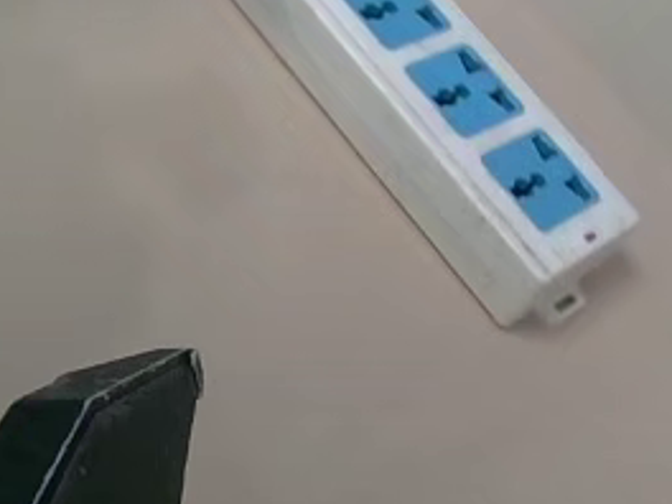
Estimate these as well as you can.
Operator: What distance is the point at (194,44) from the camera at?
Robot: 35.2 centimetres.
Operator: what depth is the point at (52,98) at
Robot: 31.9 centimetres.
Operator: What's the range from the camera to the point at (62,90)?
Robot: 32.2 centimetres.
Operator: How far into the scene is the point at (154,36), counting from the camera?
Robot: 34.7 centimetres.
